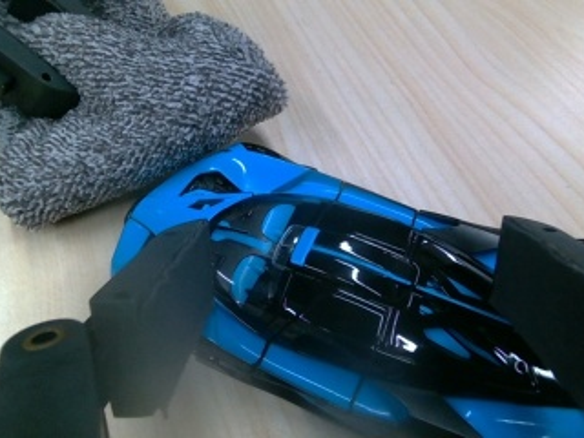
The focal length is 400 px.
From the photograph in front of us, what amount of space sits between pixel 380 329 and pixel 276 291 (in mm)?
28

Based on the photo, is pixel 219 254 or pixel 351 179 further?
pixel 351 179

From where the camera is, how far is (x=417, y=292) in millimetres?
96

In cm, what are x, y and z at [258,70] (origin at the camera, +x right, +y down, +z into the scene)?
(-1.1, -5.0, 13.4)

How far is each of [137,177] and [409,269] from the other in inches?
3.75

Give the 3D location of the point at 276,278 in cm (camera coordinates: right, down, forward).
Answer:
(-0.4, 1.6, 10.5)

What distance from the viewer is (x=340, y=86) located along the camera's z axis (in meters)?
0.185

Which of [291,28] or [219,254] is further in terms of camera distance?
[291,28]

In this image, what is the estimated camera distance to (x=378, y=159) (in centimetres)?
16.1

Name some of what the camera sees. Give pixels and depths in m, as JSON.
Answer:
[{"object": "car", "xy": [316, 265], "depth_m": 0.102}, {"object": "cloth", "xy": [143, 101], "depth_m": 0.135}]

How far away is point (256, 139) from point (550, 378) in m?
0.133

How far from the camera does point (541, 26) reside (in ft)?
0.657

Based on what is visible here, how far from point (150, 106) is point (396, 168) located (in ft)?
0.308

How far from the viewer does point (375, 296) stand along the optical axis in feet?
0.316

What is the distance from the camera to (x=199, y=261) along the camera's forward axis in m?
0.087

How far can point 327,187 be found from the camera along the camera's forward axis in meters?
0.124

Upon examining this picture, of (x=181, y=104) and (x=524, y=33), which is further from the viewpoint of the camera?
(x=524, y=33)

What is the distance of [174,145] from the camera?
13.6cm
